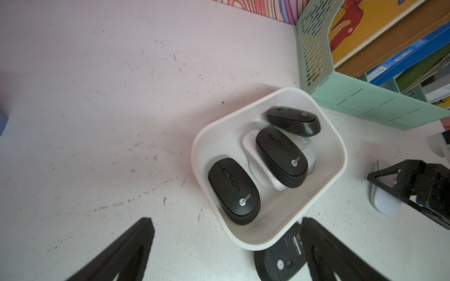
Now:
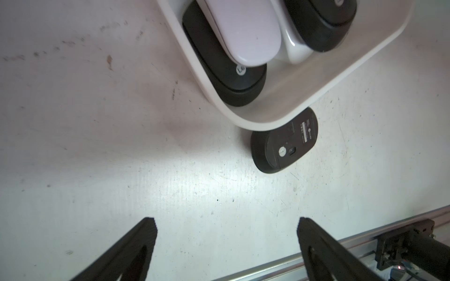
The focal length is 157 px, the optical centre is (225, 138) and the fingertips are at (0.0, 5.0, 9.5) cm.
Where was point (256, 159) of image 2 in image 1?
[259, 272]
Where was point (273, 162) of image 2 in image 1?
[274, 275]
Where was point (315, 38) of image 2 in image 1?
[286, 182]
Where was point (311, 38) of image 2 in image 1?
[284, 181]
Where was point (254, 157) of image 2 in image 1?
[258, 270]
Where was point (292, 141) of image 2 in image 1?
[287, 254]
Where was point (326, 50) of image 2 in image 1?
[296, 186]
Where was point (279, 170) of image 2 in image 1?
out of view
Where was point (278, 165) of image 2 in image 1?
[279, 279]
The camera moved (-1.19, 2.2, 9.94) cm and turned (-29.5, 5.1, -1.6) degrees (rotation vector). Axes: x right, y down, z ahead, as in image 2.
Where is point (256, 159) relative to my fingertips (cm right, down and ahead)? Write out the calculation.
In image 1: (259, 272)
Lens distortion: small
Without the rotation = (259, 272) rotated by (29.5, -5.1, 1.6) degrees = (237, 168)
Shift in x = 237 − 256 = -19 px
Pixels from centre = 237 − 225 = 12 px
Depth = (focal length × move right − pixels from centre × move ahead) / shift = (157 × (-1.19) − 12 × 9.94) / (-19) = (-186.83 − 119.28) / (-19) = -306.11 / (-19) = 16.1 cm
Right of the camera ≈ 3.1 cm
Down from the camera ≈ 2.0 cm
Offset = (right, down, depth) − fingertips = (3.1, 2.0, 16.1) − (0.0, 5.0, 9.5) = (3.1, -3.0, 6.6) cm
Between the fingers? no
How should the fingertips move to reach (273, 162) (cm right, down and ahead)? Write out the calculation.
In image 1: (274, 275)
Lens distortion: small
Without the rotation = (274, 275) rotated by (29.5, -5.1, 1.6) degrees = (248, 170)
Shift in x = 248 − 273 = -25 px
Pixels from centre = 248 − 225 = 23 px
Depth = (focal length × move right − pixels from centre × move ahead) / shift = (157 × (-1.19) − 23 × 9.94) / (-25) = (-186.83 − 228.62) / (-25) = -415.45 / (-25) = 16.6 cm
Right of the camera = (x − centre x) × depth / focal length = (273 − 225) × 16.6 / 157 = 5.1 cm
Down from the camera = (y − centre y) × depth / focal length = (162 − 138) × 16.6 / 157 = 2.5 cm
Offset = (right, down, depth) − fingertips = (5.1, 2.5, 16.6) − (0.0, 5.0, 9.5) = (5.1, -2.5, 7.1) cm
Between the fingers? no
